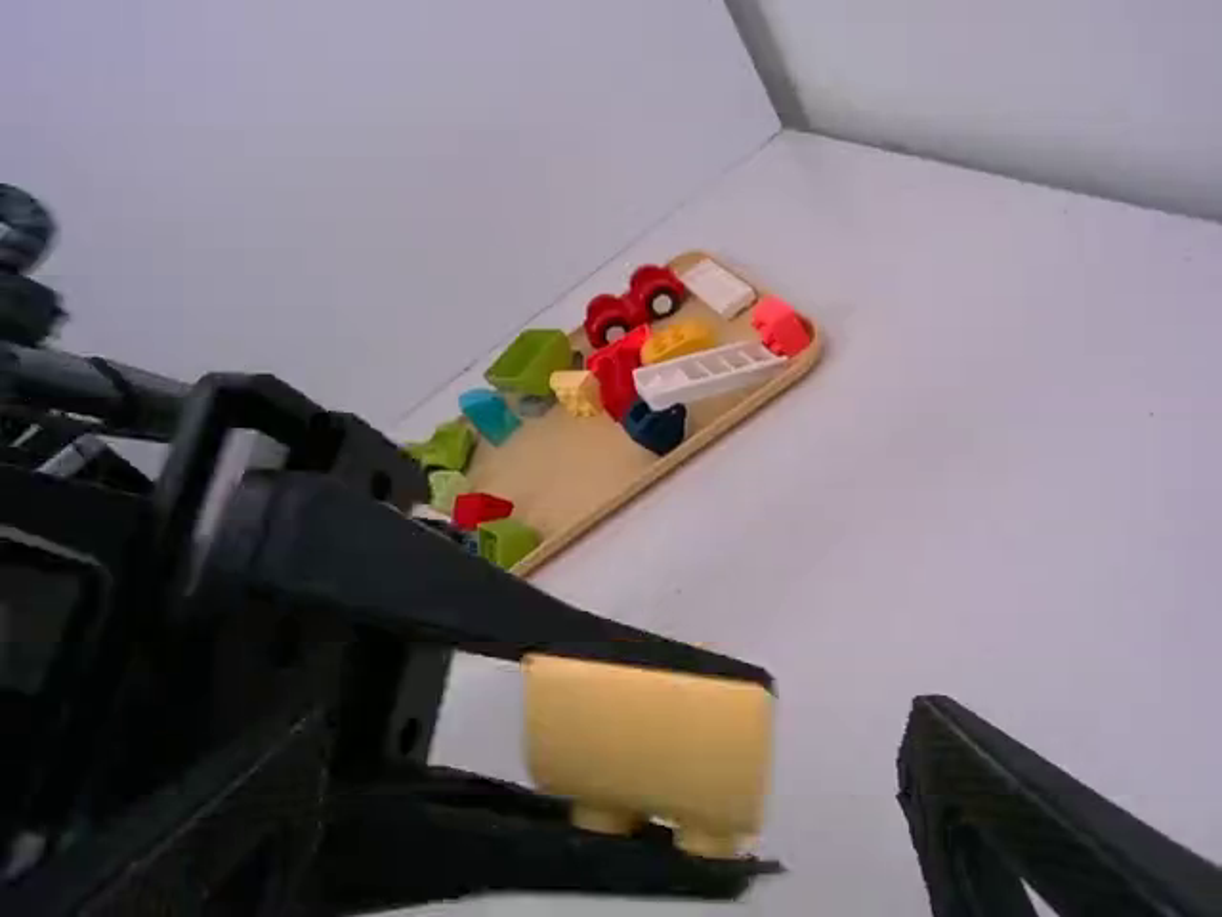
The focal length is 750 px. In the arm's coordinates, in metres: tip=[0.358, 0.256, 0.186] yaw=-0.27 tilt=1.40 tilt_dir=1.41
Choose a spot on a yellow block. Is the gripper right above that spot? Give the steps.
Yellow block: at (634, 744)
Going straight down, the gripper lands at: (635, 757)
Gap right in the image ≈ 0.001 m
Gap up in the image ≈ 0.001 m
Image right, in the arm's axes = (cos(yaw), sin(yaw)) = (cos(-0.27), sin(-0.27)) = (0.964, -0.267)
Image up, in the arm's axes = (-sin(yaw), cos(yaw)) = (0.267, 0.964)
Move = gap right * image right + gap up * image up = 0.001 * (0.964, -0.267) + 0.001 * (0.267, 0.964) = (0.001, 0.001) m
New position = tip + move = (0.358, 0.256) + (0.001, 0.001) = (0.359, 0.257) m
Length of the move = sqrt(0.001^2 + 0.001^2) = 0.001 m
Lined up (within 0.02 m)? 0.001 < 0.02, so yes
